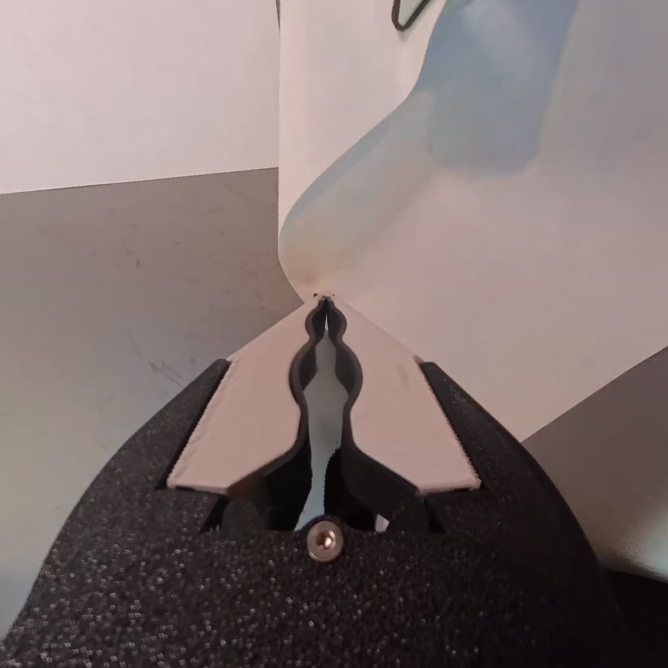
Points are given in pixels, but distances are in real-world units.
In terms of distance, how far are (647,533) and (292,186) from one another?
0.899ft

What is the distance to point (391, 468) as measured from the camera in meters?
0.067

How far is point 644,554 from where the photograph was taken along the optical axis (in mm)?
193

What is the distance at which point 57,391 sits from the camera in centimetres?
15.8

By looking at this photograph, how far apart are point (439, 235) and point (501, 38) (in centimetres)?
7.9

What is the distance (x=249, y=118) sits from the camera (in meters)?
0.136

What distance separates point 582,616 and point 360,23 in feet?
0.592

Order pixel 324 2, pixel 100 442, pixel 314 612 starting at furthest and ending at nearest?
1. pixel 100 442
2. pixel 324 2
3. pixel 314 612

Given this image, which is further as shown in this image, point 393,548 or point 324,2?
point 324,2

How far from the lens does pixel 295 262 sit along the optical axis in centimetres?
15.0

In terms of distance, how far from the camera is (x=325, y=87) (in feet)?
0.442

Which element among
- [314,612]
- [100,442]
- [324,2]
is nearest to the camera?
[314,612]

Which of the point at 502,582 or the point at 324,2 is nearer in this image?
the point at 502,582

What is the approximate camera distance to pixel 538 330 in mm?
162

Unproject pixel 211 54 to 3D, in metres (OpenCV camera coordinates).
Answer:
(-0.049, -0.112, 0.130)

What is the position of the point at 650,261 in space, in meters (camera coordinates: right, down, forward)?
(0.150, -0.034, 0.156)

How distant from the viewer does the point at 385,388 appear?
88 millimetres

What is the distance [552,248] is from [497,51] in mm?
86

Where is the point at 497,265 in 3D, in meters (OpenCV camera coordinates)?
(0.077, -0.032, 0.154)

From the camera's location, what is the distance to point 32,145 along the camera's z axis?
0.134 metres

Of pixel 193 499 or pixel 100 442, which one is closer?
pixel 193 499

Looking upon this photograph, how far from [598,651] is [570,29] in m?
0.198

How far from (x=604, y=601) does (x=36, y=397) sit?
0.216 metres
